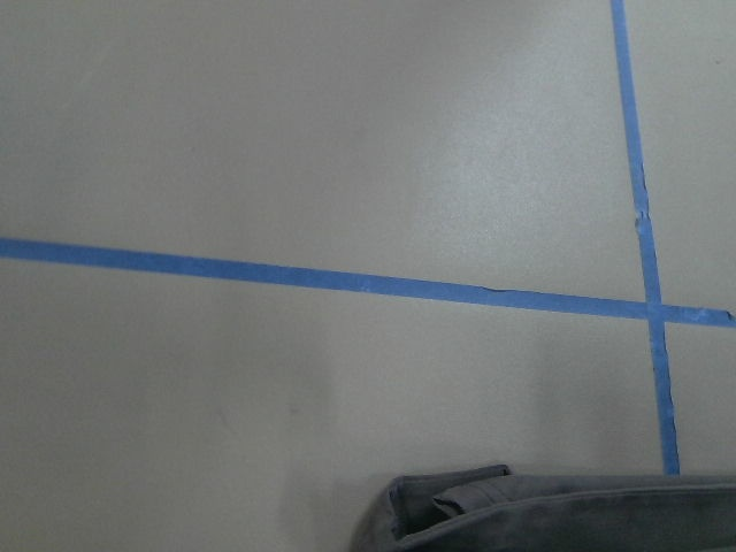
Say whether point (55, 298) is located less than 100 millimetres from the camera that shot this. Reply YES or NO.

NO

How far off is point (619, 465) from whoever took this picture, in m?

0.275 metres

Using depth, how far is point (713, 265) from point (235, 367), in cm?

28.3 centimetres

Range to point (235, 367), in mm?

260 millimetres

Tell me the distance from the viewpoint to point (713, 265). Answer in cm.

31.9 centimetres

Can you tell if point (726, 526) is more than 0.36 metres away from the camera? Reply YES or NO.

NO

